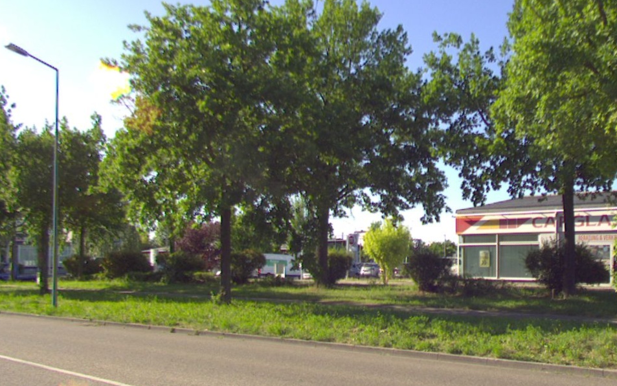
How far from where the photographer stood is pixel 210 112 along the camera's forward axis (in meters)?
16.7

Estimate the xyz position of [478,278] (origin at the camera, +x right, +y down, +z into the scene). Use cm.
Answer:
(635, 308, 2347)

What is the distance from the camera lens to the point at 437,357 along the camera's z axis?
11.4m

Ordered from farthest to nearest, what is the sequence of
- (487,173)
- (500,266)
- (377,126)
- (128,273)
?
1. (128,273)
2. (500,266)
3. (377,126)
4. (487,173)

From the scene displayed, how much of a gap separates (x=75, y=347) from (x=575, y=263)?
15.5m

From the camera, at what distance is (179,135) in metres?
17.5

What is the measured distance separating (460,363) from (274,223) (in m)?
7.98

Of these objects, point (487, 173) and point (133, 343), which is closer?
point (133, 343)

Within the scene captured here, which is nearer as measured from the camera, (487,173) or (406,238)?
(487,173)

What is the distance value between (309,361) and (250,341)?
11.8 ft

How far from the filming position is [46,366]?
418 inches

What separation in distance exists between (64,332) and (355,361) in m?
9.21

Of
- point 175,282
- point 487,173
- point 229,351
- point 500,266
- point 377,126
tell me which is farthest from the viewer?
point 175,282

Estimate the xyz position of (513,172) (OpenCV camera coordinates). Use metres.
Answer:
(6.31, -0.63, 19.36)

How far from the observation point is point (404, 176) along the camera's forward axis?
27175mm

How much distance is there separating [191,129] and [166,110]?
96cm

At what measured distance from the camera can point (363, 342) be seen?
12.8 meters

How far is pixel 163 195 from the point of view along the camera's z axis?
22930 millimetres

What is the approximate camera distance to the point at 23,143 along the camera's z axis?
97.8 feet

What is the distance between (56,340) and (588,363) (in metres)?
11.4

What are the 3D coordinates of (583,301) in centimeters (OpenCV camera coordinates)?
(878, 333, 1956)

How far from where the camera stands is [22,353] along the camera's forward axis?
12298mm

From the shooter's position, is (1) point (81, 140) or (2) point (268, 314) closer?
(2) point (268, 314)
